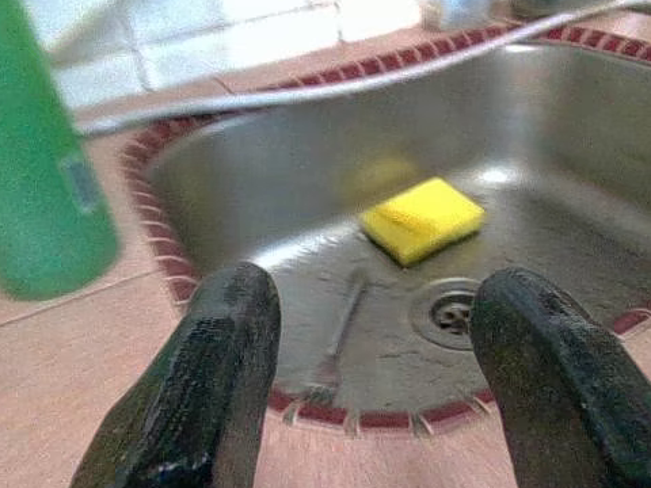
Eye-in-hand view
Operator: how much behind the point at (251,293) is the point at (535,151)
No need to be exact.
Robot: about 459 millimeters
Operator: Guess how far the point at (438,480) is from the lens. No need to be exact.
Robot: about 157 millimeters
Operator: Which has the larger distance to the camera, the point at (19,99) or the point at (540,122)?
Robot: the point at (540,122)
